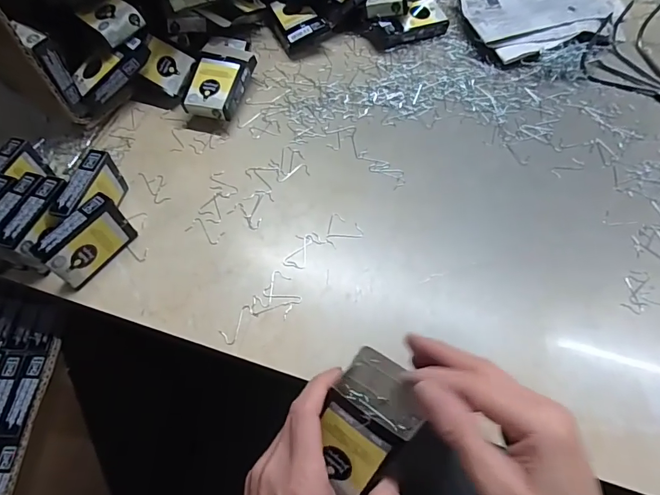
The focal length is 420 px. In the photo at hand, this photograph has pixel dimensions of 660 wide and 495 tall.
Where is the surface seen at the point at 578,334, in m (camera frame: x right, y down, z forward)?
(0.202, 0.070, 0.360)

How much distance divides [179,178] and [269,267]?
146mm

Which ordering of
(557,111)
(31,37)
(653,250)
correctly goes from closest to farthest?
(31,37) < (653,250) < (557,111)

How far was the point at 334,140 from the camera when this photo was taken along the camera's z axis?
1.499ft

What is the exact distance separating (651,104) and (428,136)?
0.856 ft

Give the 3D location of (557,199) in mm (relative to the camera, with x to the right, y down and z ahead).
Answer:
(222, -48, 423)

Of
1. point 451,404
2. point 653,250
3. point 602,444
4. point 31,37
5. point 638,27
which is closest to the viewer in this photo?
point 451,404

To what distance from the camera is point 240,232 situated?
0.40 meters

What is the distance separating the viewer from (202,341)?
347mm

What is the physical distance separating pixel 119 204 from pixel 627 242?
0.48 metres

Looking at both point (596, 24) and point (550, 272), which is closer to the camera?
point (550, 272)

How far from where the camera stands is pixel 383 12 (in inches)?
20.25

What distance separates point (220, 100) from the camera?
0.44m

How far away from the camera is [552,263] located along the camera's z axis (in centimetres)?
39.2

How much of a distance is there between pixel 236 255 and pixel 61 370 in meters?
0.21

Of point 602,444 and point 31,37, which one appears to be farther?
point 31,37

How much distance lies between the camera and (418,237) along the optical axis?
0.40 m

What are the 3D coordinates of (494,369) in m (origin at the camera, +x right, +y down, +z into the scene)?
(0.098, 0.073, 0.263)

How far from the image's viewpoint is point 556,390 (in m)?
0.34

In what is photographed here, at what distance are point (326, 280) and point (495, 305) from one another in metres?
0.15

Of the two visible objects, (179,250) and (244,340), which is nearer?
(244,340)

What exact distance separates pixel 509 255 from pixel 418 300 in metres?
0.10

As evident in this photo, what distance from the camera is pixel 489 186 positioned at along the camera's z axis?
0.43m
